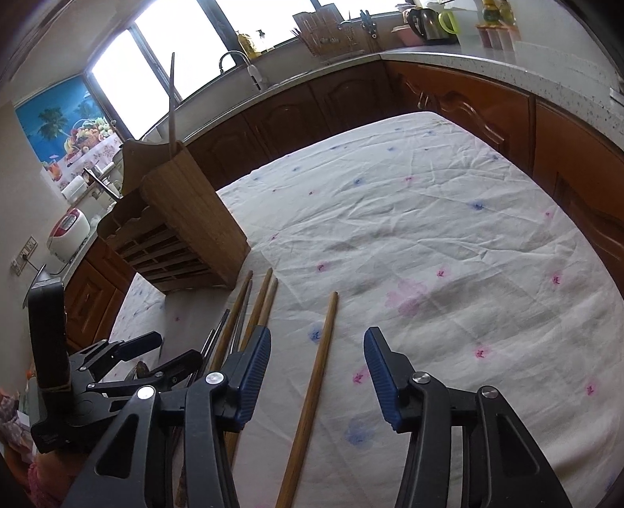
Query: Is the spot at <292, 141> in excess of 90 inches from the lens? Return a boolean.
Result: false
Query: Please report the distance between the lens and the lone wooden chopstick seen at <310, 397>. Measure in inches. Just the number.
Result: 5.0
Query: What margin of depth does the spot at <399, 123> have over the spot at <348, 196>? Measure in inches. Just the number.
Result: 3.4
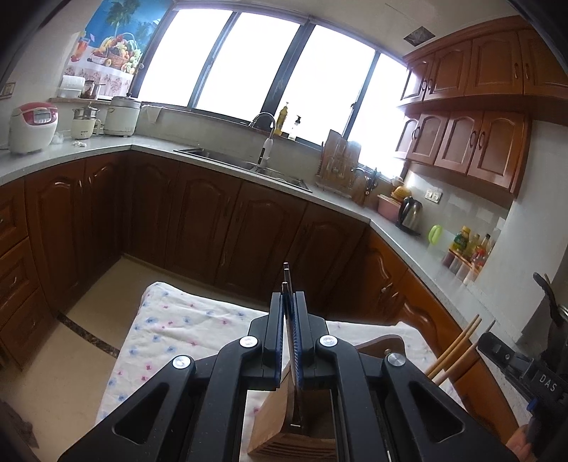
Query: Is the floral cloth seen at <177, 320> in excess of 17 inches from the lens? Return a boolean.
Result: false
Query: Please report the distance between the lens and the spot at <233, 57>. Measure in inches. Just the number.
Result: 49.0
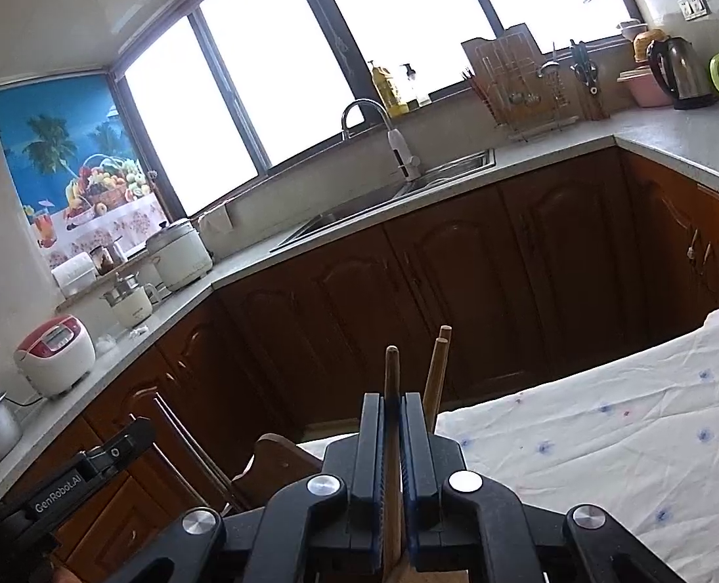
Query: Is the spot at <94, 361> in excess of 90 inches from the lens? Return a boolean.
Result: false
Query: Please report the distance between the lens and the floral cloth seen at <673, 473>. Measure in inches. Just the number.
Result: 8.1
